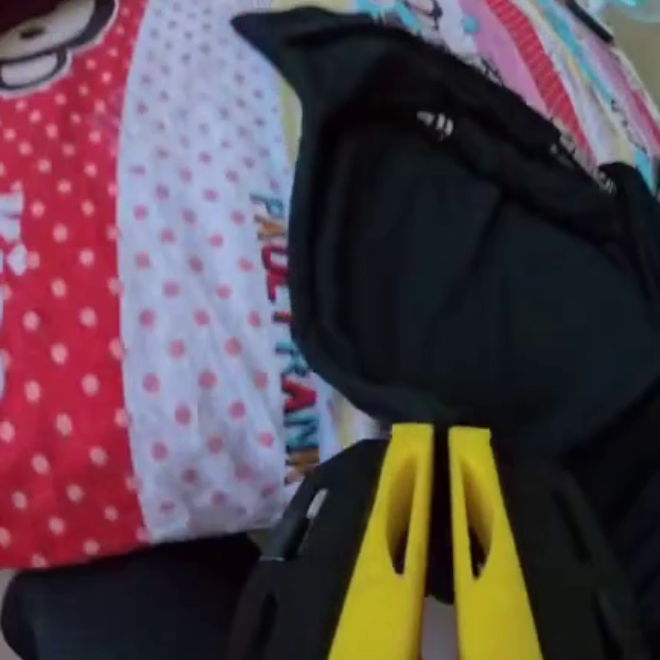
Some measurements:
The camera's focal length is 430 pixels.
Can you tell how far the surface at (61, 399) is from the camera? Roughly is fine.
19 centimeters
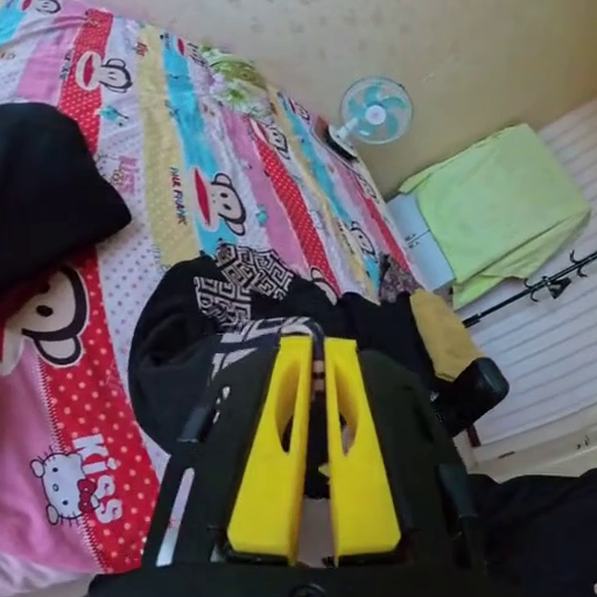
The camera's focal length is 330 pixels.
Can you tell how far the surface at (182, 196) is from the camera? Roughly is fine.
70 centimeters
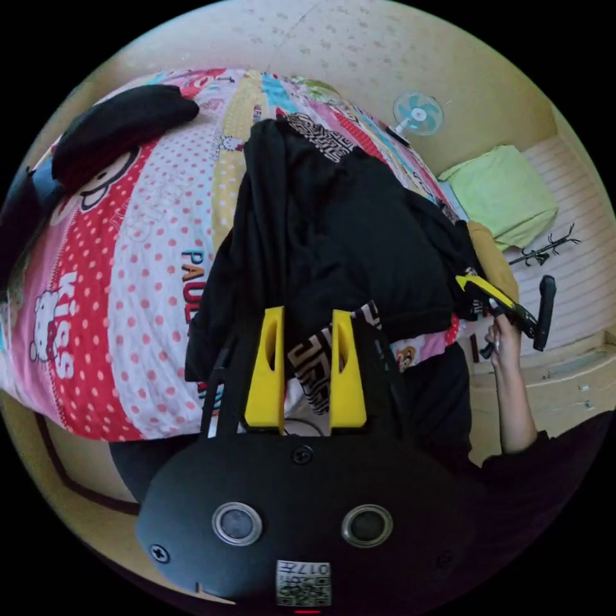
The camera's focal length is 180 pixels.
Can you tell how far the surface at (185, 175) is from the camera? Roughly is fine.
17 centimeters
